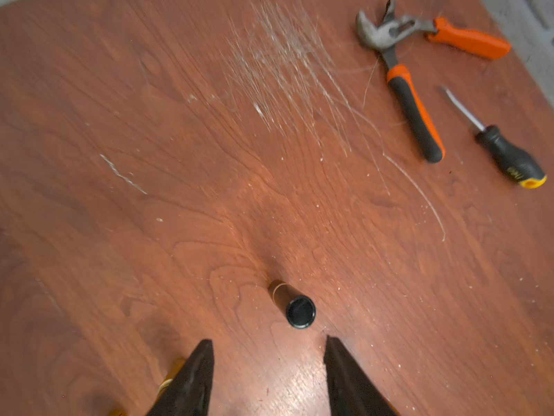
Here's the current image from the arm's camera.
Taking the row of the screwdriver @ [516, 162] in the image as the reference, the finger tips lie below it.
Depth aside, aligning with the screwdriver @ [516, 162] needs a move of 29.4cm to the right and 1.4cm up.
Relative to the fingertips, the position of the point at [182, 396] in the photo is lower.
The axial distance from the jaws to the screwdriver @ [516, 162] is 21.4cm.
